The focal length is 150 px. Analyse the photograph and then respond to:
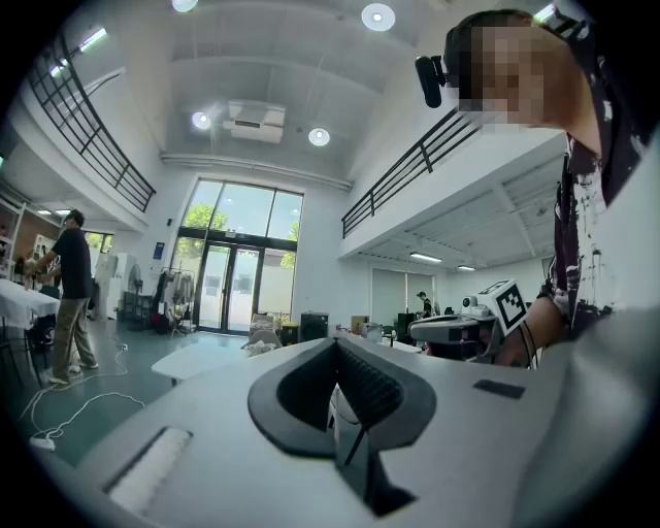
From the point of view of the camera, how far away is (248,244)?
13.063 feet

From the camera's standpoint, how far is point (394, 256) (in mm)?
4921

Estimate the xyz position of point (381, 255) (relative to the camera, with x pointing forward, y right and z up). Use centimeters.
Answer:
(500.0, 160.9, 20.9)

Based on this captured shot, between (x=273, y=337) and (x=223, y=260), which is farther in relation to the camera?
(x=223, y=260)

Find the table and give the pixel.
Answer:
[196, 361]

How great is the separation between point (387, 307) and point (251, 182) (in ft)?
19.750

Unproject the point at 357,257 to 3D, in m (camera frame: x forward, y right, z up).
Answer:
(4.881, 0.793, 0.135)

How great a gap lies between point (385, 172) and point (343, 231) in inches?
85.21

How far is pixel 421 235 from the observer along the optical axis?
3.191m

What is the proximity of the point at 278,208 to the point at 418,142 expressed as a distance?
393.8cm

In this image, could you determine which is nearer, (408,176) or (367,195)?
(408,176)

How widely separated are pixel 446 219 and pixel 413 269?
373.1cm

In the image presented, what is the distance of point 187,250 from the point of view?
3.339 metres

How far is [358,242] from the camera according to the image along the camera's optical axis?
141.39 inches

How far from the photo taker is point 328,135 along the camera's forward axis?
3.224 meters

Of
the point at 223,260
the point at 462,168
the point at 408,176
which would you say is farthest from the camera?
the point at 223,260

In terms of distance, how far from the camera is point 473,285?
15.362 ft

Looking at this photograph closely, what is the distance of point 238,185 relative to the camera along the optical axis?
4.142m
